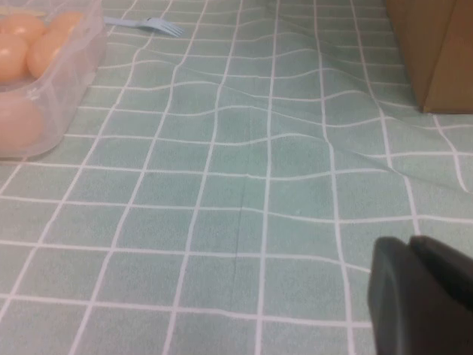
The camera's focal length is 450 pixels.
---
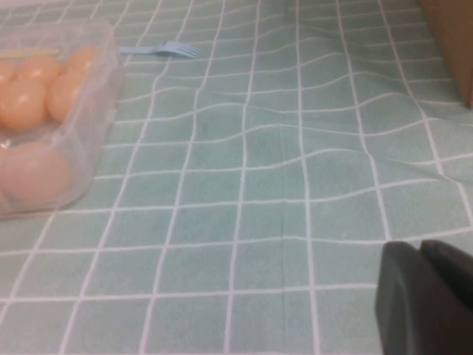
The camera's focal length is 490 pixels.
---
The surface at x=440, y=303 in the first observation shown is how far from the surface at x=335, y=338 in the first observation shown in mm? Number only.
170
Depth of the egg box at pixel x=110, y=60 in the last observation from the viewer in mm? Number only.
449
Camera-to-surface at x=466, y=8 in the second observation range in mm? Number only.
394
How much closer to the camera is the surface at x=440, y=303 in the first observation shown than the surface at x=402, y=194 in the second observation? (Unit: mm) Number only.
248
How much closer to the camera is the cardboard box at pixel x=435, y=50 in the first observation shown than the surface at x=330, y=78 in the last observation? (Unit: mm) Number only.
81
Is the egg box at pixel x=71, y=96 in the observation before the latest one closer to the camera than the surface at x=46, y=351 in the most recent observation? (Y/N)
N
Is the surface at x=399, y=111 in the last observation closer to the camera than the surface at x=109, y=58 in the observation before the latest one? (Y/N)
Y
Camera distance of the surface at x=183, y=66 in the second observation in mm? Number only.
526
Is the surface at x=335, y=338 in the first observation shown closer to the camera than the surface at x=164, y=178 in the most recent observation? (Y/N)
Y
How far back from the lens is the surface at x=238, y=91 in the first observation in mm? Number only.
424
